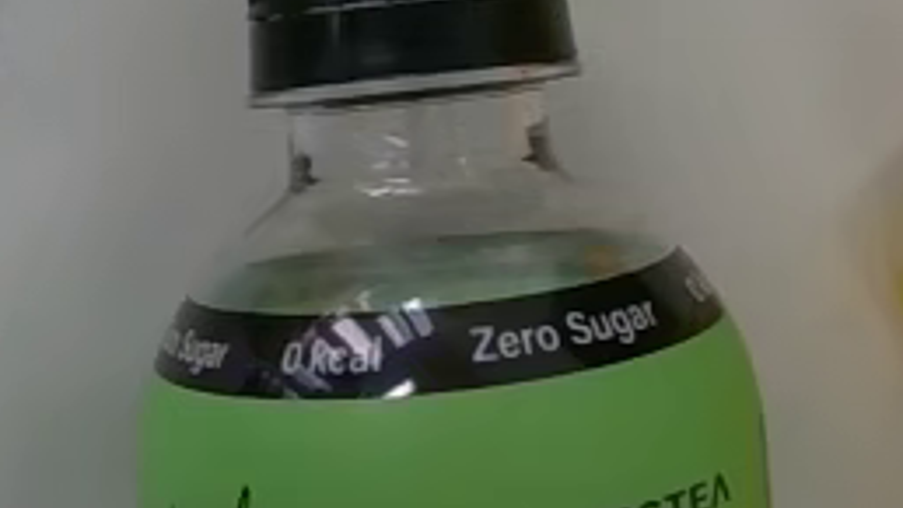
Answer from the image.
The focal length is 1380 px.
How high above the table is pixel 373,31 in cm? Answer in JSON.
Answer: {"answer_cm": 4.5}
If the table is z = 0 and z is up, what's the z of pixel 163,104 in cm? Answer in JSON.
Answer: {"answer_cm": 0.0}
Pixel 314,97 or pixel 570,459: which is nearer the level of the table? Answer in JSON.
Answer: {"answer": "pixel 314,97"}
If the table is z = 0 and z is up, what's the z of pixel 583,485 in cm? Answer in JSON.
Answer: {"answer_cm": 6.4}
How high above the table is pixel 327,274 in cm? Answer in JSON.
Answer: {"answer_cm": 4.9}
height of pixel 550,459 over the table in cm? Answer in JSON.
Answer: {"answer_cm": 6.4}
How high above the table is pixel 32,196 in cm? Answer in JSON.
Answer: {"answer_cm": 0.0}
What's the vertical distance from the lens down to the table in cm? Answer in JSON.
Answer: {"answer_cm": 16.7}
